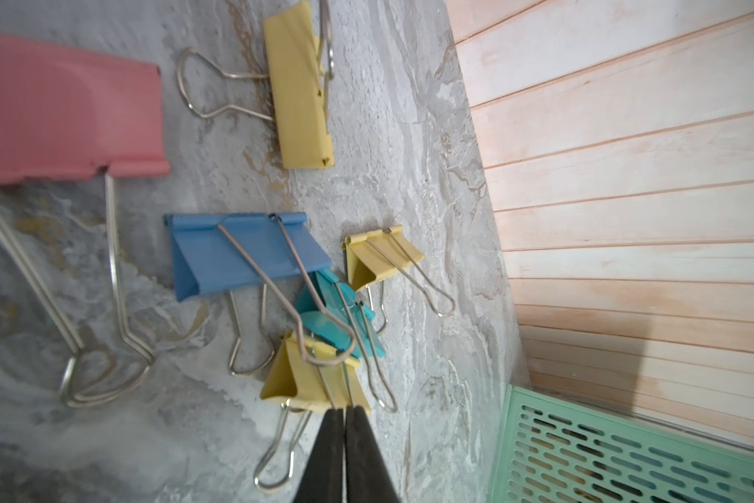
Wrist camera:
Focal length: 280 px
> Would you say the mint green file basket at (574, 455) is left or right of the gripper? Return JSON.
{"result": "right"}
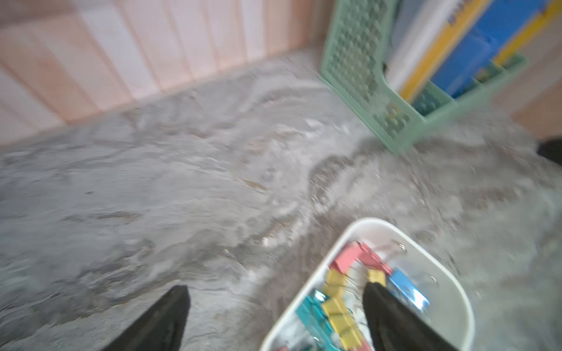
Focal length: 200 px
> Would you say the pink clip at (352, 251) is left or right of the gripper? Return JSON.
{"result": "right"}
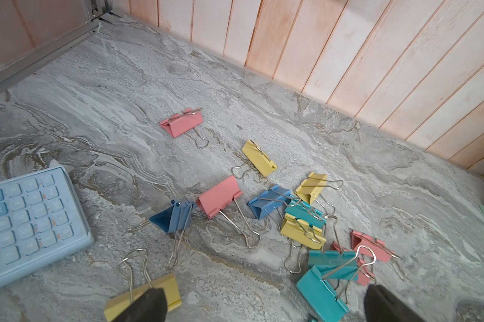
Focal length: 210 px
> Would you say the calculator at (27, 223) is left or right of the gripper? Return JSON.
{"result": "left"}
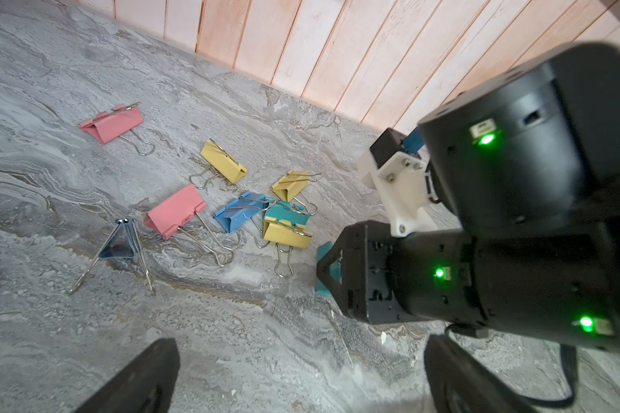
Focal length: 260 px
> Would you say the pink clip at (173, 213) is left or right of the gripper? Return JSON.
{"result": "left"}
